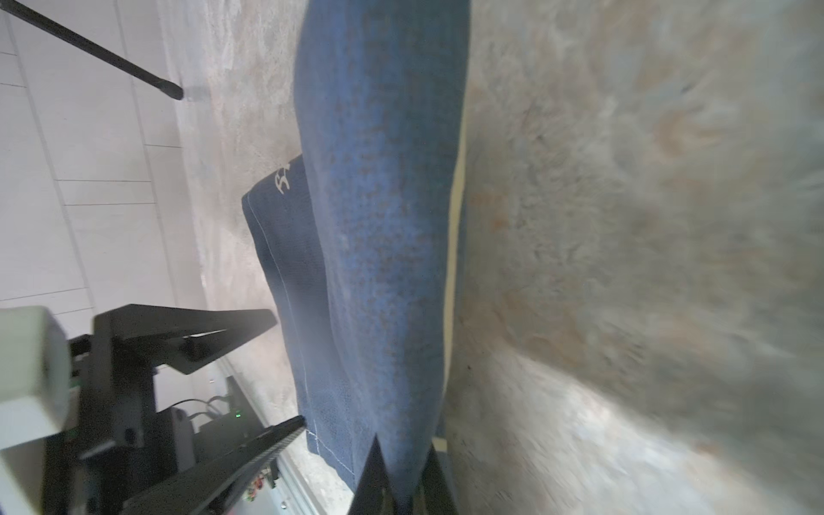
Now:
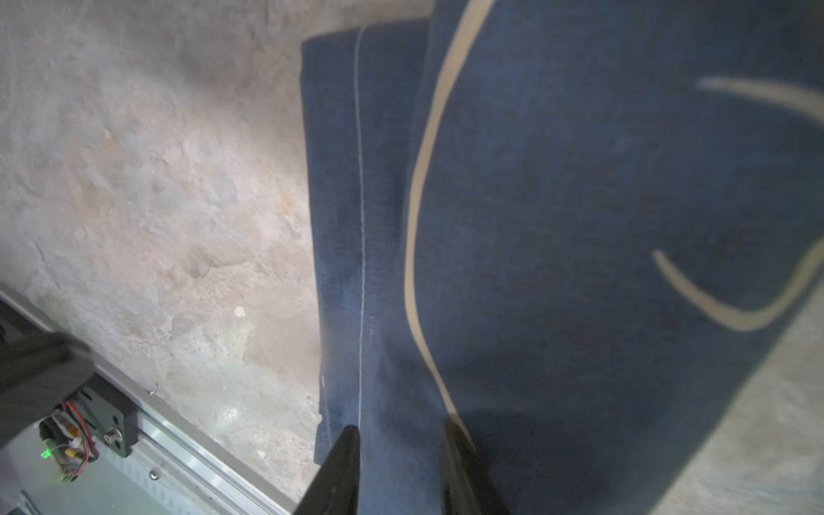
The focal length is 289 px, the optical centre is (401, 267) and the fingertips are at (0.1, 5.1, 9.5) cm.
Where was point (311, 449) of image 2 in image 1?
[341, 488]
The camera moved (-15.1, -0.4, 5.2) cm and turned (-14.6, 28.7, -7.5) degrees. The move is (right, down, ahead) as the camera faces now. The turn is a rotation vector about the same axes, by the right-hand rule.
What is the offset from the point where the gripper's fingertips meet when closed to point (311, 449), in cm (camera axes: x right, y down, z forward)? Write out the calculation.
Match in image 1: (341, 488)
Lens distortion: small
Corrected for the turn = (341, 488) rotated by (14.6, -28.7, 7.5) degrees = (152, 410)
Shift in x = 152 - 311 = -159 px
Pixels from centre = 152 - 401 = -249 px
Depth = (focal length * move right - pixels from centre * move ahead) / shift = (289 * (-15.1) - (-249) * 5.2) / (-159) = (-4363.9 - (-1294.8)) / (-159) = -3069.1 / (-159) = 19.3 cm
Right of the camera ≈ -6.0 cm
Down from the camera ≈ 11.3 cm
From the fingertips = (right, down, depth) - fingertips = (-6.0, 11.3, 19.3) - (0.1, 5.1, 9.5) = (-6.1, 6.2, 9.8) cm
If I closed now, would that point be between the fingertips? no
